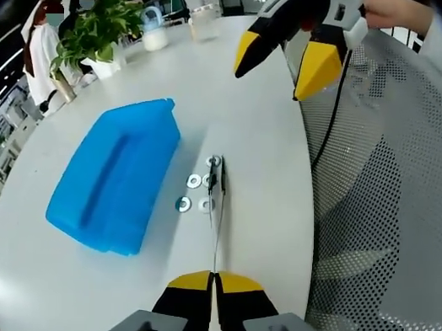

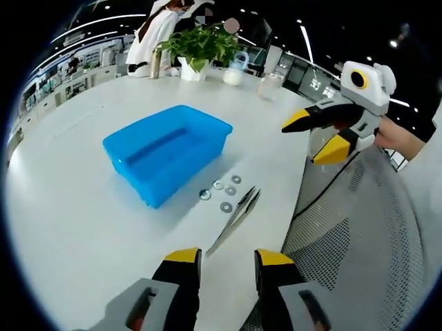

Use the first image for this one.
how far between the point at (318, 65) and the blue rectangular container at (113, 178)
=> Just about 24.5 cm.
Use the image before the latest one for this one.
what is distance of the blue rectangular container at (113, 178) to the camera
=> I'd say 20.3 cm.
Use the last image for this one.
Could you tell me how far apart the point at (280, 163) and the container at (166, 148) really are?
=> It comes to 22.6 cm.
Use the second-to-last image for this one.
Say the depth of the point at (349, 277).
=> Looks like 9.6 cm.
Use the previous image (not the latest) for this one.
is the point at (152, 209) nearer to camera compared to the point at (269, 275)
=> No.
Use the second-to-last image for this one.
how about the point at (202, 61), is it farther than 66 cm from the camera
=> No.
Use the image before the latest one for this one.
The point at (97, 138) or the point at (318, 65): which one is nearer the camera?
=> Pretty sure it's the point at (318, 65).
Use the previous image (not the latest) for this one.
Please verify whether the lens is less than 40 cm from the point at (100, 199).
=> Yes.
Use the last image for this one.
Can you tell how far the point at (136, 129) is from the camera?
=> 18.4 cm, roughly.
